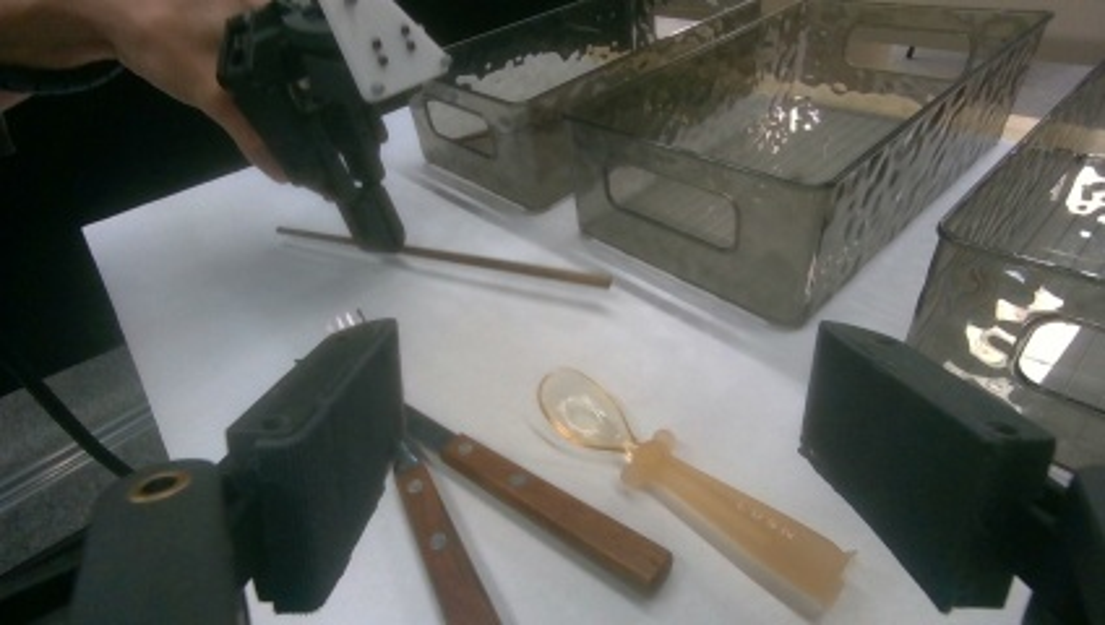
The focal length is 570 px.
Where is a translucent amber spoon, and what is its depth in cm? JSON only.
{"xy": [785, 553], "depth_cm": 17.7}
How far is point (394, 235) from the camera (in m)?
0.348
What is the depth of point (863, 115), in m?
0.427
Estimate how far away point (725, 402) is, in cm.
24.1
